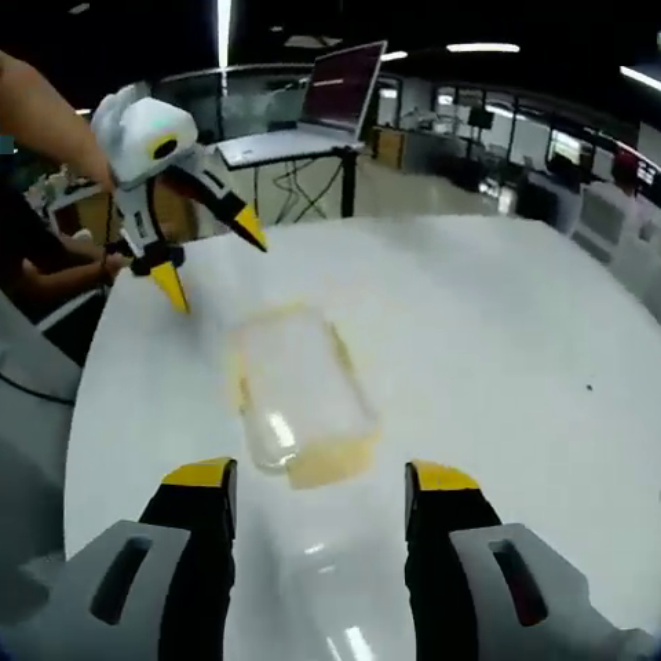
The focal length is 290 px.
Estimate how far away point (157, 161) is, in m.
0.176
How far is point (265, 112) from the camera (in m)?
3.378
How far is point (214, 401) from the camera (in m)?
0.247
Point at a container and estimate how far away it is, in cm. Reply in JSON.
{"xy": [299, 393], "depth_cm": 25.6}
